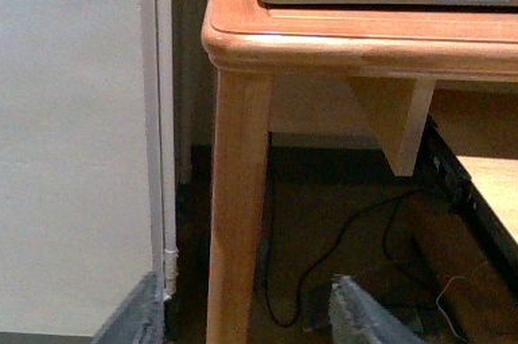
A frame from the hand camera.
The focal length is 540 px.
- the desk leg at (x=232, y=296) distance from fingertips: 38.8cm.
